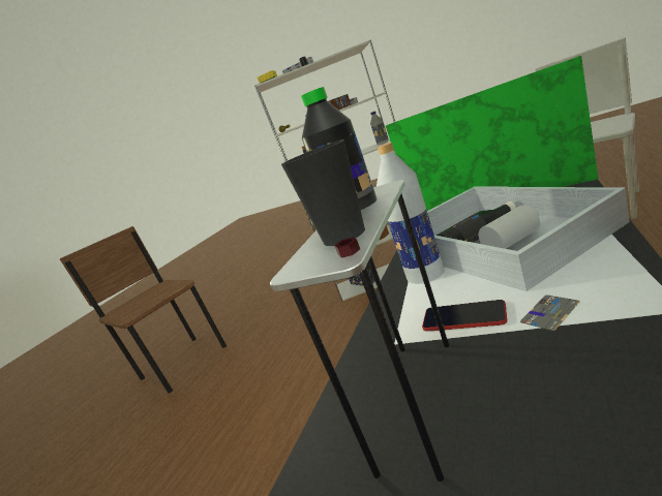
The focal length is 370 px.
[request] Any idea how far the point at x=200, y=476 is from the bottle at x=417, y=217?
[reply] 50.1in
[request] Any idea how far the nut at x=349, y=248 is from the card at x=549, y=312?
[reply] 17.2in
[request] Any idea how far the mug at x=510, y=227 is from the point at x=212, y=386?
[reply] 65.6in
[request] Any idea how far the point at x=639, y=198 is from the point at x=590, y=98?
[reply] 24.9in
[request] Any idea how far the point at x=435, y=219 is from the point at x=563, y=237?
[reply] 15.4in
[request] Which is nearer to us in this shot, the bottle at x=417, y=217 or the nut at x=349, y=248?
[reply] the nut
[request] what depth is the point at x=639, y=198 at
[reply] 82.1in
[request] Compare the depth of the point at x=200, y=476 and the card at x=549, y=312. Which is farther?
[reply] the point at x=200, y=476
